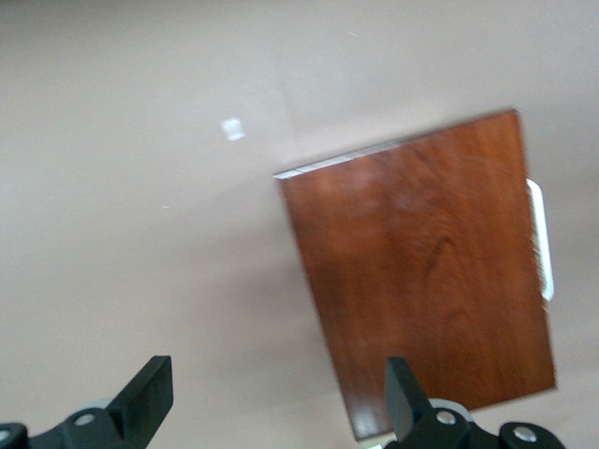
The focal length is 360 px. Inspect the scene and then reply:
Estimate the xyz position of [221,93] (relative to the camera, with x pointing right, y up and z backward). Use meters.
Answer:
(-0.122, 0.204, -0.544)

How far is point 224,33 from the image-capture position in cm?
52.6

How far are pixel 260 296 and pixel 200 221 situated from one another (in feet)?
0.528

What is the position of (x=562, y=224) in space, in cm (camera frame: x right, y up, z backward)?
(43.8, 0.8, -60.6)

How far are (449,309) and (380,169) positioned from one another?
0.586 feet

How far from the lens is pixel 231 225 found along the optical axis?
590 millimetres

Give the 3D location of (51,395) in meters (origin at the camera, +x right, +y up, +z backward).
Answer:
(-0.454, -0.301, -0.650)

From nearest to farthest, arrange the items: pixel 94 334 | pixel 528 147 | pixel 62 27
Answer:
pixel 62 27 < pixel 528 147 < pixel 94 334

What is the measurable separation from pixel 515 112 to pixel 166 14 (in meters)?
0.480

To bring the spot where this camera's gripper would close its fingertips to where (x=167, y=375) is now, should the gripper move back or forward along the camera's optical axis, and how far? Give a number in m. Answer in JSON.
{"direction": "back", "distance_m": 0.018}

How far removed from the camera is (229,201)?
1.908 ft

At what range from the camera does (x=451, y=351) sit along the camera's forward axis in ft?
1.382

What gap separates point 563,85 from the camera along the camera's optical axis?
55.5 centimetres

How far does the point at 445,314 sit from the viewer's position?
1.346 ft

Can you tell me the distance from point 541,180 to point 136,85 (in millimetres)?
655

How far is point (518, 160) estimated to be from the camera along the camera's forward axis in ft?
1.227

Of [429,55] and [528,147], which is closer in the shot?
[429,55]

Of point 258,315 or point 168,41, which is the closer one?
point 168,41

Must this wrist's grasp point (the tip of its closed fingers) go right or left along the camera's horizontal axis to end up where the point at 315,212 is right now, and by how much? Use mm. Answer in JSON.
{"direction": "right", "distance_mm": 24}

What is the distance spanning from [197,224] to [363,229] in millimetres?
311

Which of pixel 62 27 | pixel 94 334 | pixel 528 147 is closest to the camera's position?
pixel 62 27

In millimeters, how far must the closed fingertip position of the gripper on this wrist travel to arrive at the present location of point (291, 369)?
523

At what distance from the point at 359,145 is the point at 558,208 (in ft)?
1.155

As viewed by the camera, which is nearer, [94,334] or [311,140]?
[311,140]

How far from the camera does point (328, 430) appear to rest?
68.4cm

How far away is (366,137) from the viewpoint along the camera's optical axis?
0.564 meters

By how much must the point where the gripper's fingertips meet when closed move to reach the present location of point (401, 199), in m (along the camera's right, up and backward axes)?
(0.113, 0.092, -0.215)
